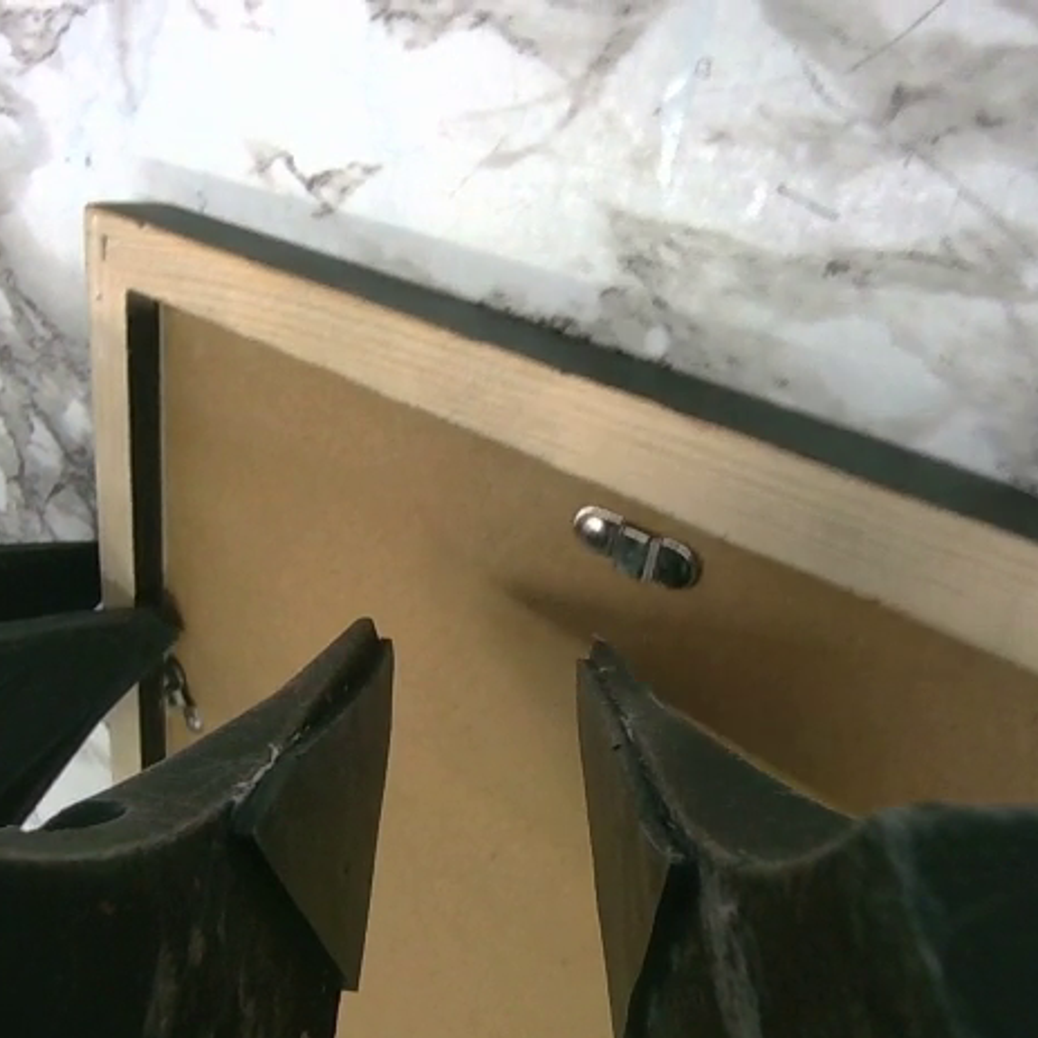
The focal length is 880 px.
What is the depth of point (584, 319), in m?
0.15
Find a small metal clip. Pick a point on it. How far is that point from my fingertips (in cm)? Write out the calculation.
Where the fingertips would meet: at (481, 660), depth: about 14.9 cm
Small metal clip: at (655, 559), depth: about 14.3 cm
Ahead = object depth - fingertip depth = 14.3 - 14.9 = -0.6 cm
Right of the fingertips: about 2.8 cm
Down from the fingertips: about -1.7 cm
Distance = sqrt(ahead^2 + right^2 + down^2) = sqrt((-0.6)^2 + 2.8^2 + (-1.7)^2) = 3.3 cm
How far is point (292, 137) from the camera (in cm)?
17.5
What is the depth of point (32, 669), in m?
0.20
